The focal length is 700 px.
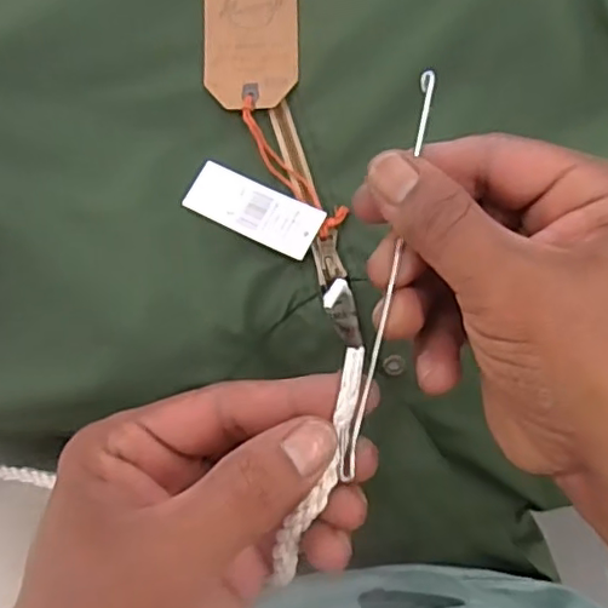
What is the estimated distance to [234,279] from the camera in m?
0.401

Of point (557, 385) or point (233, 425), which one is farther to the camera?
point (233, 425)

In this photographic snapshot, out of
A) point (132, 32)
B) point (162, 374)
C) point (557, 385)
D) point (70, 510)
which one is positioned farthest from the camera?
point (132, 32)

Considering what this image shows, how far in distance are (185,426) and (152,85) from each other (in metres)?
0.279

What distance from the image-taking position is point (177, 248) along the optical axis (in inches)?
16.02

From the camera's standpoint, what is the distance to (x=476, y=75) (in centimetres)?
40.2

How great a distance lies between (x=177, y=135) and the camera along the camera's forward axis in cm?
42.3

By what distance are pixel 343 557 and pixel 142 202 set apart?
0.267 m

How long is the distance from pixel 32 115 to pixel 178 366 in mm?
175

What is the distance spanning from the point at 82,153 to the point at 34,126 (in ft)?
0.108

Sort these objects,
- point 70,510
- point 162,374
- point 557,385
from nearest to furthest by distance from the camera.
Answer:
1. point 557,385
2. point 70,510
3. point 162,374

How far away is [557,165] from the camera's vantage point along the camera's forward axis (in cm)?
20.4

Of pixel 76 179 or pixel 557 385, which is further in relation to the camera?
pixel 76 179

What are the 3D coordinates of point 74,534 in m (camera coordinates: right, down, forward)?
(-0.065, 0.066, 0.201)

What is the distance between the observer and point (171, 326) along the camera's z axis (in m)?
0.397

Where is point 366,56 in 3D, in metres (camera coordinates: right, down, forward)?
(0.038, -0.150, 0.417)

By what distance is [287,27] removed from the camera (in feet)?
1.412

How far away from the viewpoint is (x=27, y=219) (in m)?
0.397

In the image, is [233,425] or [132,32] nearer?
[233,425]

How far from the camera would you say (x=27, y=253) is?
0.394 metres

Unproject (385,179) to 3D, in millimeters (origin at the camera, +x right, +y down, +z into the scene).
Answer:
(25, -38, 210)

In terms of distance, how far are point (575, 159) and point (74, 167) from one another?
30.2 cm

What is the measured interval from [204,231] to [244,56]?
116mm
